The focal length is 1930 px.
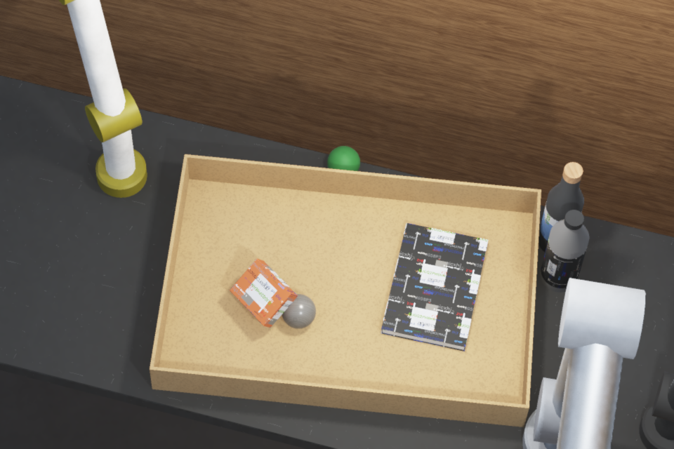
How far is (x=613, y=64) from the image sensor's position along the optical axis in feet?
11.512

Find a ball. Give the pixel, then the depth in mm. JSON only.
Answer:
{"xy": [344, 159], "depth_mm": 3268}

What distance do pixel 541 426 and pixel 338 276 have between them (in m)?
0.471

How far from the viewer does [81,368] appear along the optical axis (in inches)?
123.06

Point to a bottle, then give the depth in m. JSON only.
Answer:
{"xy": [564, 252], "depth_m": 3.098}

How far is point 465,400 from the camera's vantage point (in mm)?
3034

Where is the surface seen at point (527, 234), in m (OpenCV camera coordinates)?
(0.322, 0.017, 3.266)

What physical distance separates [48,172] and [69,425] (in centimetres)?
84.7

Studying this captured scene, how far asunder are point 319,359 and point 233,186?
356 mm

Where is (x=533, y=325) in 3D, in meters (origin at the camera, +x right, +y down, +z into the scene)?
(0.315, 0.162, 3.102)

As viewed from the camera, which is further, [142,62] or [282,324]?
[142,62]

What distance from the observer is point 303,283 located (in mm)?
3209

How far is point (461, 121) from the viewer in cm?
380.3

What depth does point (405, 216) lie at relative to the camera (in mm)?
3277

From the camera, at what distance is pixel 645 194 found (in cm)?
385.5

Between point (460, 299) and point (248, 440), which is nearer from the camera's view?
point (460, 299)

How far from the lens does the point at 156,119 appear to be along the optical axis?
11.030 feet

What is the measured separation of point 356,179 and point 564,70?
21.37 inches
